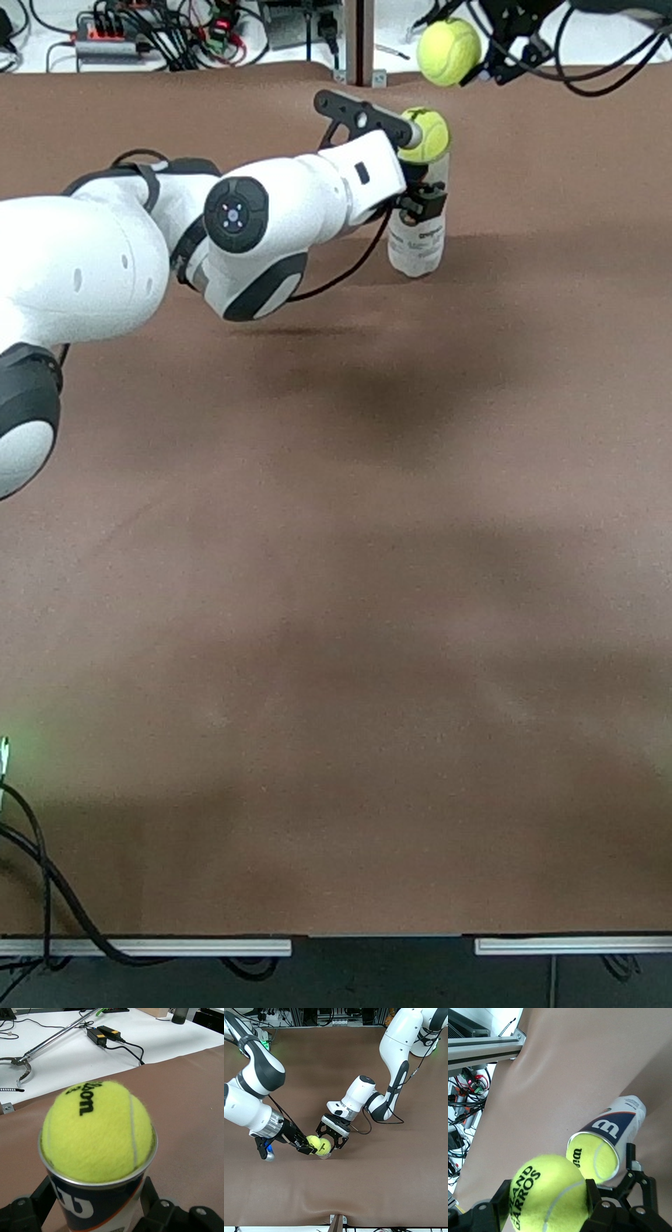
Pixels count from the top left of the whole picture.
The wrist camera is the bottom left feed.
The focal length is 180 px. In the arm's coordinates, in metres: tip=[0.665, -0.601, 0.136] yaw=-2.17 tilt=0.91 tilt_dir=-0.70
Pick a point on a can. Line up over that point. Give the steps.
Can: at (95, 1199)
Spot straight below the gripper: (98, 1190)
Error right in the picture ≈ -0.004 m
Error up in the picture ≈ -0.034 m
Picture right, in the arm's axes = (cos(yaw), sin(yaw)) = (cos(-2.17), sin(-2.17)) = (-0.564, -0.826)
Picture up, in the arm's axes = (-sin(yaw), cos(yaw)) = (0.826, -0.564)
Move = error right × picture right + error up × picture up = -0.004 × (-0.564, -0.826) + (-0.034) × (0.826, -0.564) = (-0.026, 0.022) m
Goal = tip + move = (0.665, -0.601) + (-0.026, 0.022) = (0.639, -0.579) m
Length of the move = √((-0.026)² + 0.022²) = 0.034 m
Lined up already (within 0.02 m)? 0.034 ≥ 0.02, so no
